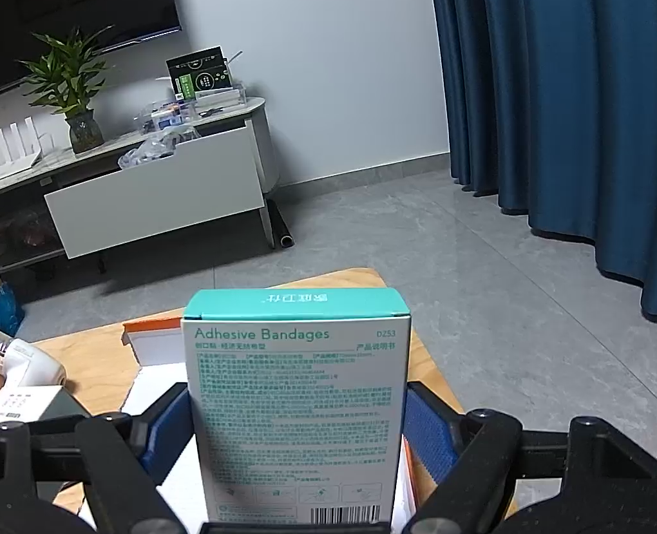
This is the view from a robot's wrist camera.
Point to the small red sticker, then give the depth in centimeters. Not visible
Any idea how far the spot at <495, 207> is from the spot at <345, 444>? 154.1 centimetres
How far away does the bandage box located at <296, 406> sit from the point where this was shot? 13.1 centimetres
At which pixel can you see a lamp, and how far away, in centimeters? No lamp in this image
